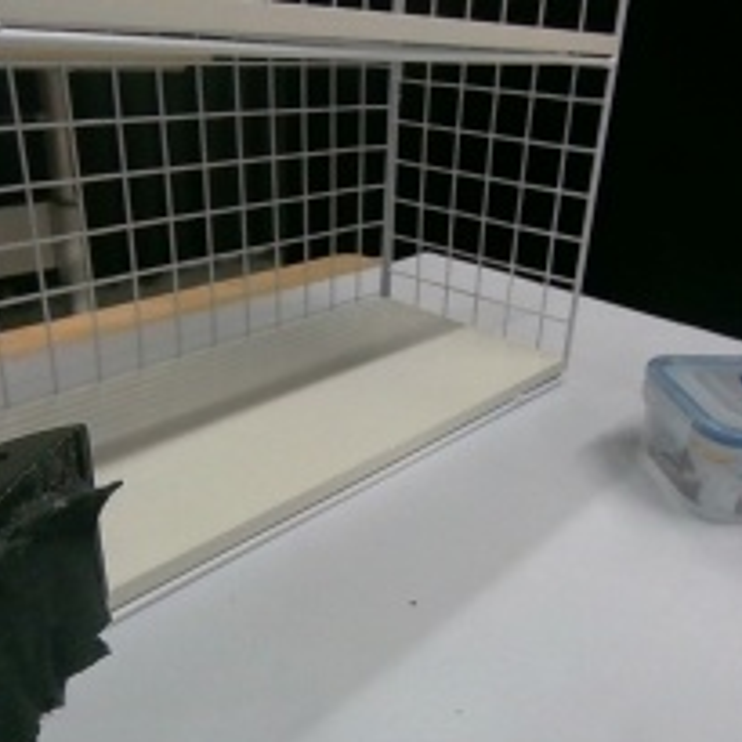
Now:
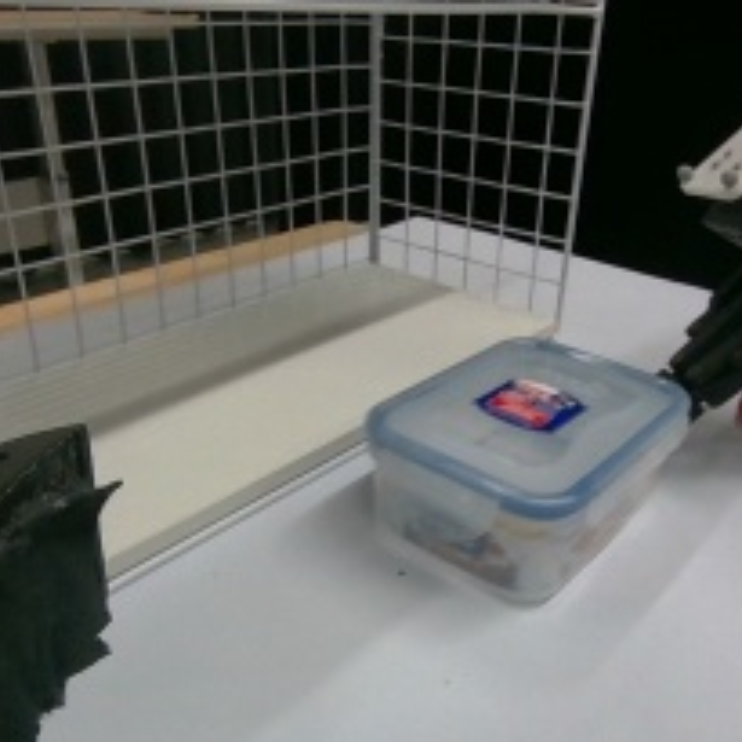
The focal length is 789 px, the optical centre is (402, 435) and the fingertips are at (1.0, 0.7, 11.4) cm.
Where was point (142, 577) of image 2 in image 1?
[160, 600]
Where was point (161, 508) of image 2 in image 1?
[178, 532]
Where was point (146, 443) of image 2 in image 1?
[163, 468]
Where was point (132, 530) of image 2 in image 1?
[149, 554]
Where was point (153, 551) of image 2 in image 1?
[170, 576]
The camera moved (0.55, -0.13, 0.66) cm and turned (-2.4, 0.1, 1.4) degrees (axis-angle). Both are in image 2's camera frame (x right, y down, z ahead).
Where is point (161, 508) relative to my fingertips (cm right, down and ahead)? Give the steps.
In image 1: (178, 532)
Lens distortion: small, but the parallax is too slight for a reliable depth
Estimated depth ≈ 30.8 cm
Right of the camera = (x − centre x) × depth / focal length = (161 − 402) × 30.8 / 789 = -9.4 cm
Down from the camera = (y − centre y) × depth / focal length = (508 − 435) × 30.8 / 789 = 2.8 cm
Offset = (right, down, depth) − fingertips = (-9.4, 2.8, 30.8) − (1.0, 0.7, 11.4) = (-10.4, 2.1, 19.4) cm
If I closed now, would that point be between the fingertips? no
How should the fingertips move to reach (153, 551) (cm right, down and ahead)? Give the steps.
In image 1: (170, 576)
Lens distortion: small
Corrected for the turn = (170, 576) rotated by (2.4, -0.1, -1.4) degrees = (173, 548)
Parallax in x = 173 − 153 = 20 px
Pixels from centre = 173 − 402 = -229 px
Depth = (focal length × move right − pixels from centre × move ahead) / parallax = (789 × 0.55 − (-229) × 0.66) / 20 = (433.95 − (-151.14)) / 20 = 585.09 / 20 = 29.3 cm
Right of the camera = (x − centre x) × depth / focal length = (153 − 402) × 29.3 / 789 = -9.2 cm
Down from the camera = (y − centre y) × depth / focal length = (551 − 435) × 29.3 / 789 = 4.3 cm
Offset = (right, down, depth) − fingertips = (-9.2, 4.3, 29.3) − (1.0, 0.7, 11.4) = (-10.2, 3.6, 17.9) cm
If I closed now, would that point be between the fingertips? no
